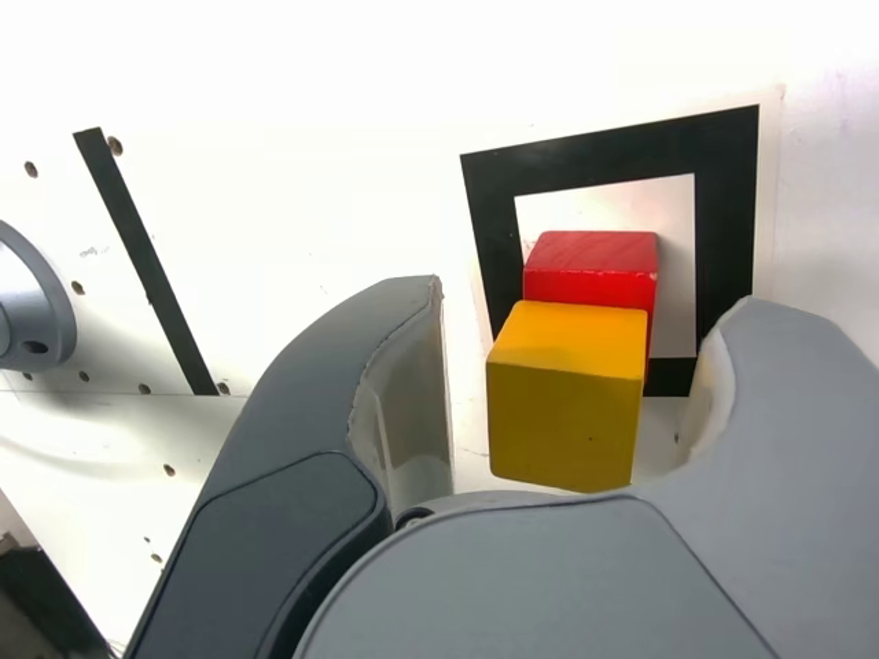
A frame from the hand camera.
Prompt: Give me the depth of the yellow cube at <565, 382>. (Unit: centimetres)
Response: Looking through the camera, the yellow cube at <565, 382> is about 13.9 centimeters away.

